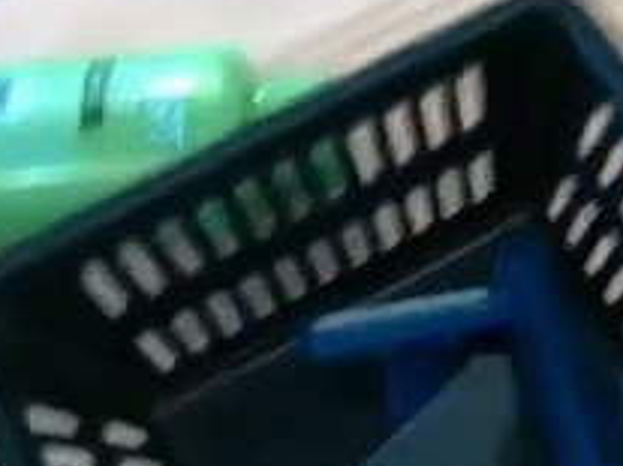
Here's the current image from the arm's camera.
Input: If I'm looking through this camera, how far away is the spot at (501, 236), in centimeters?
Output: roughly 19.1 centimeters
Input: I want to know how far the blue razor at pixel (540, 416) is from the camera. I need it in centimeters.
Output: roughly 17.3 centimeters
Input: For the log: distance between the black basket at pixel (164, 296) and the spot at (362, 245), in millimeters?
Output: roughly 38 millimeters
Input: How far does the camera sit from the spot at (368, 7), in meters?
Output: roughly 0.220 meters
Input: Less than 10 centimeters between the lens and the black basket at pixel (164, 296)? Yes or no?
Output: no
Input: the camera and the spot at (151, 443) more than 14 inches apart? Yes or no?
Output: no
